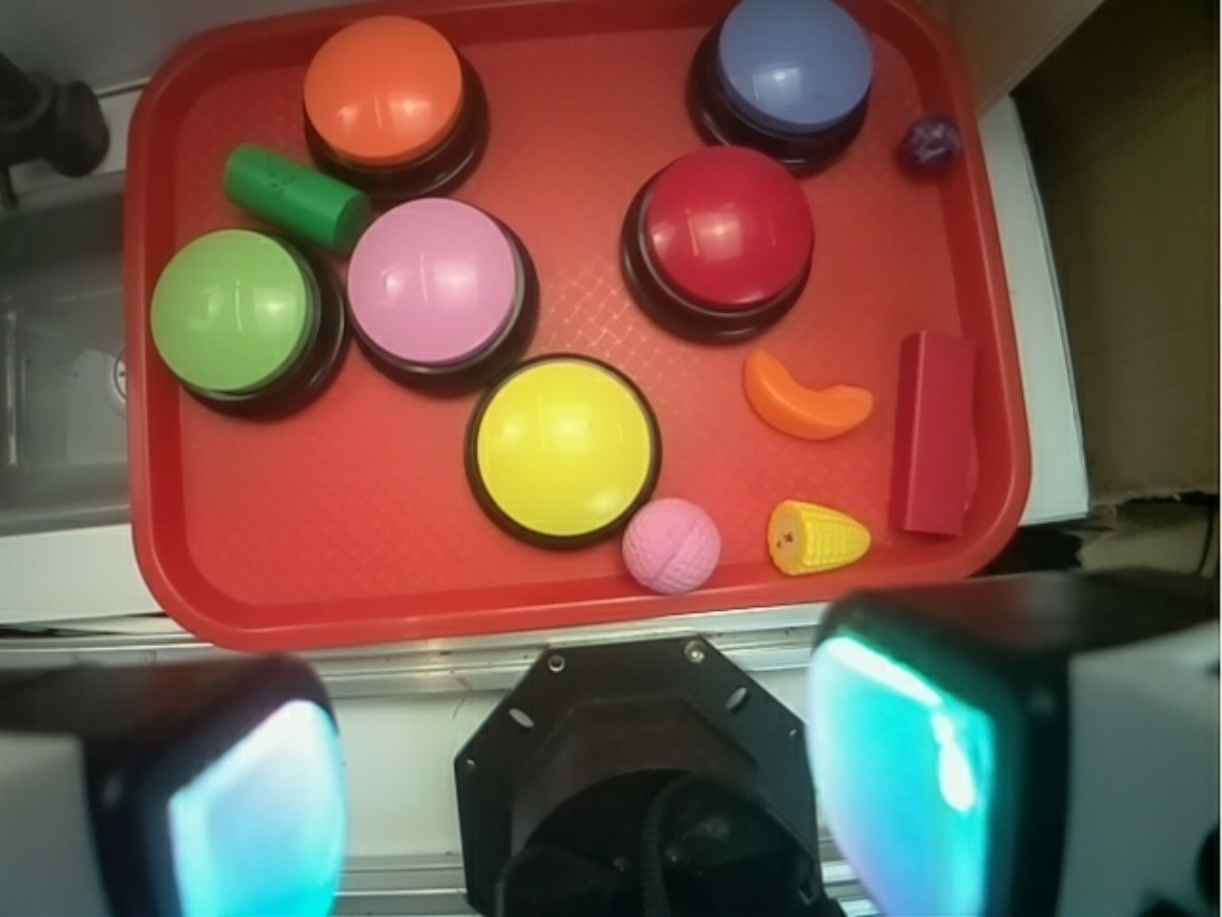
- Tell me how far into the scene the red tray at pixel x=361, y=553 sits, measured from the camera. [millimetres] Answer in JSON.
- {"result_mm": 287}
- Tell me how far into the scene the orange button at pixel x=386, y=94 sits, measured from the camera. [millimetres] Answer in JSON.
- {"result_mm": 262}
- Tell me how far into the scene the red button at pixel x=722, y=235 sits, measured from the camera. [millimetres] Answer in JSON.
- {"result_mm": 259}
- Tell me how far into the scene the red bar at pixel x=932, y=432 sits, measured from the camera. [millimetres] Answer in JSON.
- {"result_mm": 286}
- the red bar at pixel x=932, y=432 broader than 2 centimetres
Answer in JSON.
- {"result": true}
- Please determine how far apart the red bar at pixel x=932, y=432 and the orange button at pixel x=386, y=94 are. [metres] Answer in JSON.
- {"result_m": 0.286}
